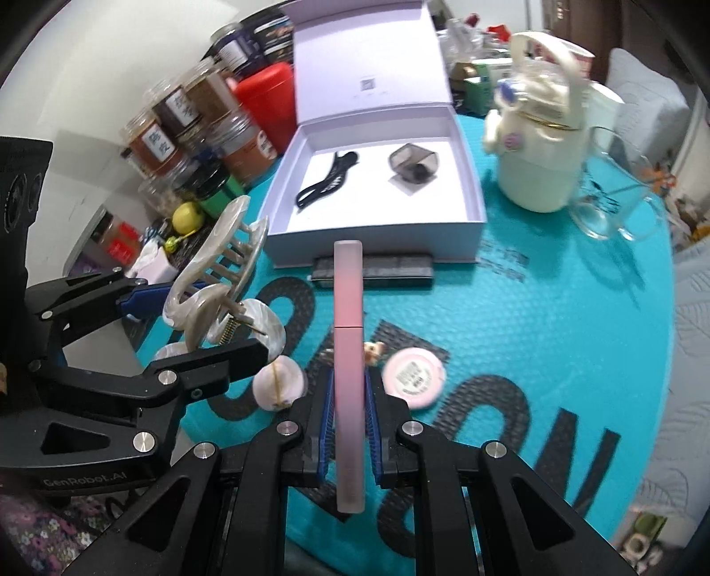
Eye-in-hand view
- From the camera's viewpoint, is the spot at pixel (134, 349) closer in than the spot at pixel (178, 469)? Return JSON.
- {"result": false}
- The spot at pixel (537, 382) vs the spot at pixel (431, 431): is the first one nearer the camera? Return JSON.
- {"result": false}
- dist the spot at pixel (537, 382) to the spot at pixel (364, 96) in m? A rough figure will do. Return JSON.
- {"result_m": 0.40}
